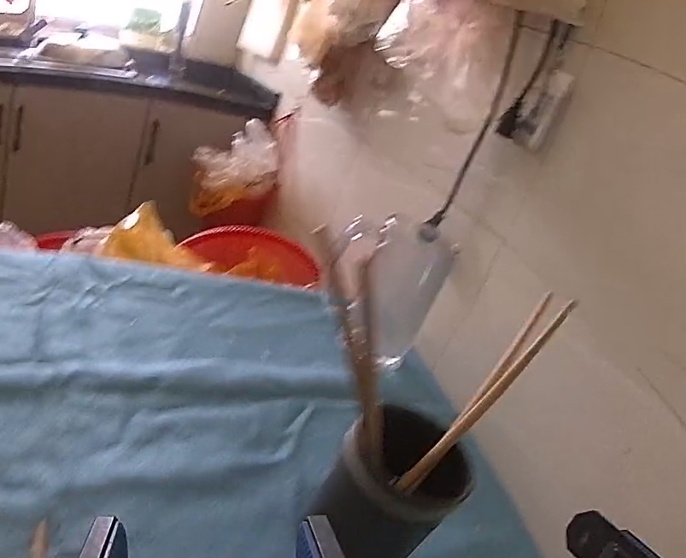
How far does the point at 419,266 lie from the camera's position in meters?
0.514

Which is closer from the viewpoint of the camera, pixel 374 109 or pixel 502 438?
pixel 502 438

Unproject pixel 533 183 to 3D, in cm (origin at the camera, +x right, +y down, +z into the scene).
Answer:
(25.1, -13.2, 65.1)

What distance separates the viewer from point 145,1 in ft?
5.320

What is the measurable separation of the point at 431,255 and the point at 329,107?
695 mm

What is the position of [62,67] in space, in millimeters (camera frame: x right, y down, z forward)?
(-684, -601, 1176)

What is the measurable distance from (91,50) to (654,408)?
1515 mm

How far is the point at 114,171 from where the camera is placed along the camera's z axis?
133.0 cm

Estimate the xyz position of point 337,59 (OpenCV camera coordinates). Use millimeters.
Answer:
(12, -459, 1035)

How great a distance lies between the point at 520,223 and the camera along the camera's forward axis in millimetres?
664

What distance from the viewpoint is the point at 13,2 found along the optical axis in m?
1.272

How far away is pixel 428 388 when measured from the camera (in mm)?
566

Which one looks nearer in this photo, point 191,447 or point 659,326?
point 191,447

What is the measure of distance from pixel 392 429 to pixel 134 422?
0.182m

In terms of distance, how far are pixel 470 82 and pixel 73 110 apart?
100.9 cm

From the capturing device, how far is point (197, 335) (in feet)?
1.548

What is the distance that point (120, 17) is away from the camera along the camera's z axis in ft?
5.283

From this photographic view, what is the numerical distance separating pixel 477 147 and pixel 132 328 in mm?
534

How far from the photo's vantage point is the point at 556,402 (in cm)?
56.9

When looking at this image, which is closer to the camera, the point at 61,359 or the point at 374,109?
the point at 61,359

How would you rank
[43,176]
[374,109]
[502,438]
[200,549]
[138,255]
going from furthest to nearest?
[43,176], [374,109], [138,255], [502,438], [200,549]

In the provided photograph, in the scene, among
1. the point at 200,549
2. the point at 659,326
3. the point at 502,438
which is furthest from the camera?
the point at 502,438

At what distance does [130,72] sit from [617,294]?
4.422ft
